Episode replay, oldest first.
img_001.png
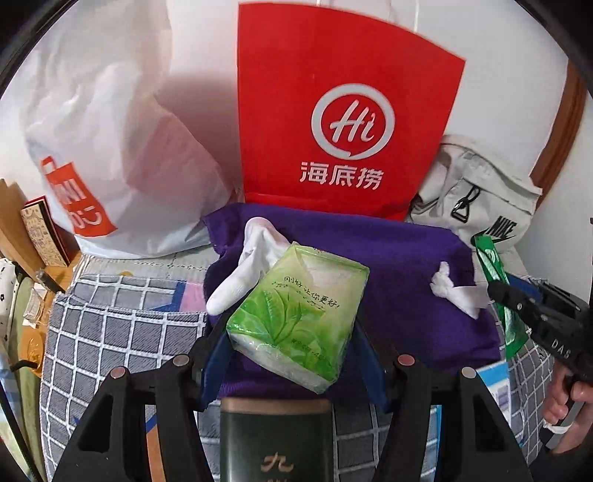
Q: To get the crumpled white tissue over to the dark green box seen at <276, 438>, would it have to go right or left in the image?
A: left
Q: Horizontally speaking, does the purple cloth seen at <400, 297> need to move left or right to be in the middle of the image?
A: left
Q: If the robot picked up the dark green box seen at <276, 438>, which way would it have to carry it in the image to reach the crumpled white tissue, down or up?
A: up
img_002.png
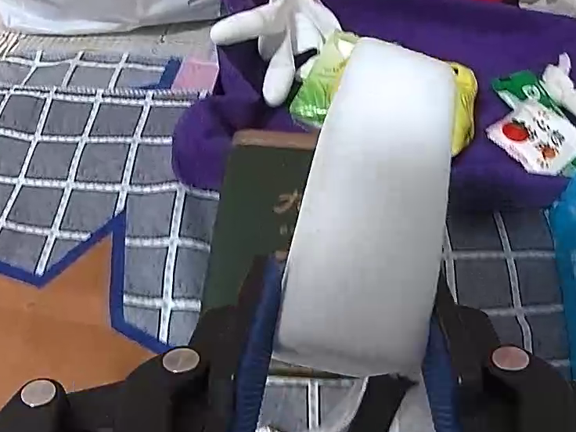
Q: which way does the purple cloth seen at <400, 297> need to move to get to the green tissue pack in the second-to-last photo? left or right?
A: left
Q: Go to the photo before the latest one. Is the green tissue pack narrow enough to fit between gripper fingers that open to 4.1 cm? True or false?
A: false
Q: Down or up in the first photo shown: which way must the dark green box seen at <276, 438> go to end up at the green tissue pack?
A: up
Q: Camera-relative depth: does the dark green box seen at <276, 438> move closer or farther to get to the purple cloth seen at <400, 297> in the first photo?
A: farther
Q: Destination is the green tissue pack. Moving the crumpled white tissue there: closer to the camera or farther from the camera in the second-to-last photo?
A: closer
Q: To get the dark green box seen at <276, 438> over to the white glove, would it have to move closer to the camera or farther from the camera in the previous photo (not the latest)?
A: farther
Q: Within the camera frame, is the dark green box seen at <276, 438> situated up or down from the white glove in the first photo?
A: down
